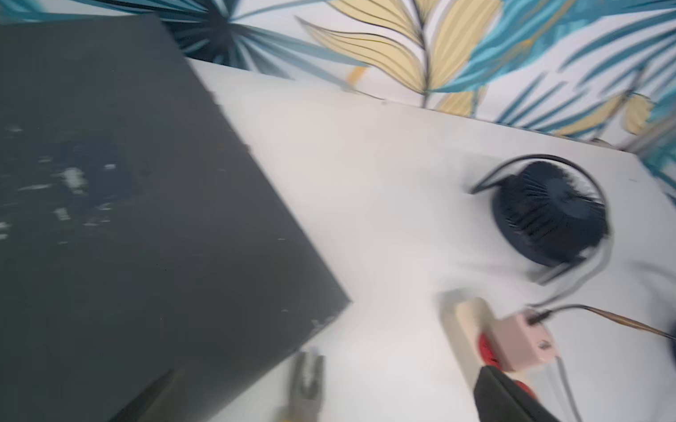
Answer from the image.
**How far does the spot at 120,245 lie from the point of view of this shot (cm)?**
That's 23.3 cm.

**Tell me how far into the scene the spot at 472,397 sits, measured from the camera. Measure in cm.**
Estimated at 29.6 cm.

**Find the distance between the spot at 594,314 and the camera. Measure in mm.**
397 mm.

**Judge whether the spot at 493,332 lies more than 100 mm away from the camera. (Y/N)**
Y

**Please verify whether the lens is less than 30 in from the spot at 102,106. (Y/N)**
Y

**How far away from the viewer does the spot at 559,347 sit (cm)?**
The camera is 35.5 cm from the spot at 559,347.

